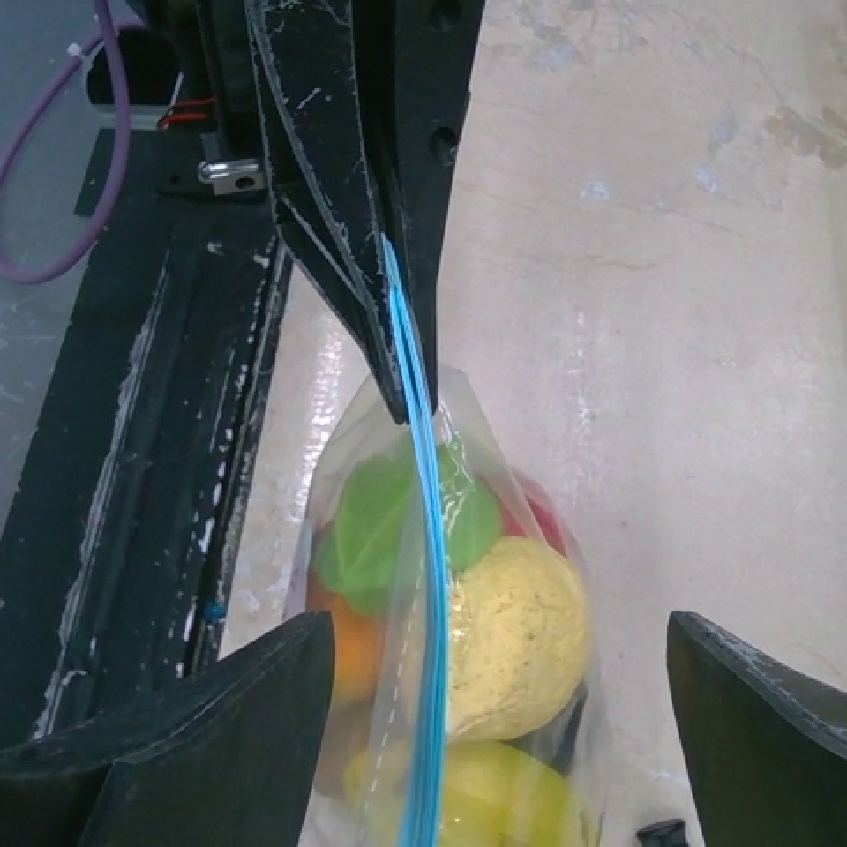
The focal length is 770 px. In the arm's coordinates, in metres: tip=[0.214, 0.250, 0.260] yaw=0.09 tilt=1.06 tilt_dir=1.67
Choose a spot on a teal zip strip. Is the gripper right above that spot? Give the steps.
Teal zip strip: at (422, 802)
Where the gripper would land: (507, 650)
Error right in the picture ≈ -0.018 m
Error up in the picture ≈ -0.037 m
Picture right, in the arm's axes = (cos(yaw), sin(yaw)) = (cos(0.09), sin(0.09)) = (0.996, 0.090)
Picture up, in the arm's axes = (-sin(yaw), cos(yaw)) = (-0.090, 0.996)
Move = error right × picture right + error up × picture up = -0.018 × (0.996, 0.090) + (-0.037) × (-0.090, 0.996) = (-0.015, -0.038) m
New position = tip + move = (0.214, 0.250) + (-0.015, -0.038) = (0.199, 0.212) m
Distance to move = √((-0.015)² + (-0.038)²) = 0.041 m
Lined up (within 0.02 m)? 0.041 ≥ 0.02, so no
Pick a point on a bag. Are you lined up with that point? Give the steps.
Bag: at (516, 763)
Where the gripper would land: (507, 650)
Error right in the picture ≈ 0.003 m
Error up in the picture ≈ -0.038 m
Picture right, in the arm's axes = (cos(yaw), sin(yaw)) = (cos(0.09), sin(0.09)) = (0.996, 0.090)
Picture up, in the arm's axes = (-sin(yaw), cos(yaw)) = (-0.090, 0.996)
Move = error right × picture right + error up × picture up = 0.003 × (0.996, 0.090) + (-0.038) × (-0.090, 0.996) = (0.006, -0.038) m
New position = tip + move = (0.214, 0.250) + (0.006, -0.038) = (0.220, 0.212) m
Distance to move = √(0.006² + (-0.038)²) = 0.038 m
Lined up (within 0.02 m)? 0.038 ≥ 0.02, so no
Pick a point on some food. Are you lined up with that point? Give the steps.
Food: at (521, 622)
Where the gripper would land: (507, 650)
Error right in the picture ≈ 0.005 m
Error up in the picture ≈ 0.009 m
Picture right, in the arm's axes = (cos(yaw), sin(yaw)) = (cos(0.09), sin(0.09)) = (0.996, 0.090)
Picture up, in the arm's axes = (-sin(yaw), cos(yaw)) = (-0.090, 0.996)
Move = error right × picture right + error up × picture up = 0.005 × (0.996, 0.090) + 0.009 × (-0.090, 0.996) = (0.004, 0.009) m
New position = tip + move = (0.214, 0.250) + (0.004, 0.009) = (0.218, 0.259) m
Distance to move = √(0.004² + 0.009²) = 0.010 m
Lined up (within 0.02 m)? 0.010 < 0.02, so yes
